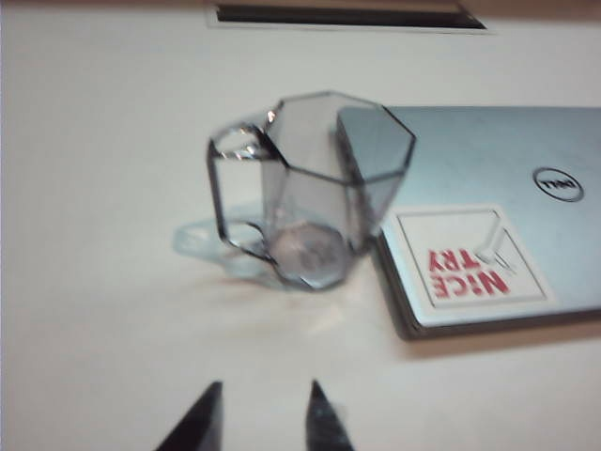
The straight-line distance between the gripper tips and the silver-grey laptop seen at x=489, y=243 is 9.5 inches.
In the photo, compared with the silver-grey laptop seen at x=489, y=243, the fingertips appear lower.
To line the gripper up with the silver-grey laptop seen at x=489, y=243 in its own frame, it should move 5.2 inches to the right and 2.9 inches down.
